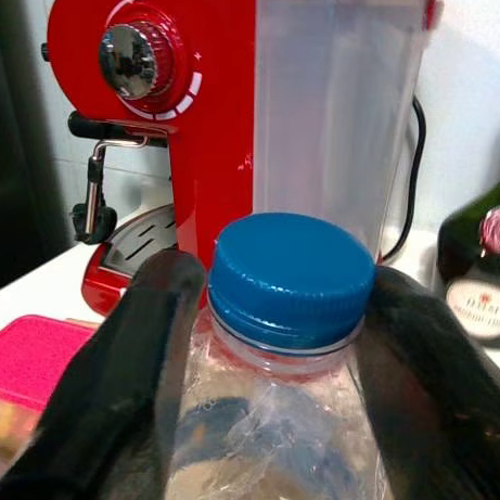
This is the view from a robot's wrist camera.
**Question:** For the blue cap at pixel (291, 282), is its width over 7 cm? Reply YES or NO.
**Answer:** NO

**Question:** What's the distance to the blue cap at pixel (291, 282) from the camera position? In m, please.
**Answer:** approx. 0.077 m

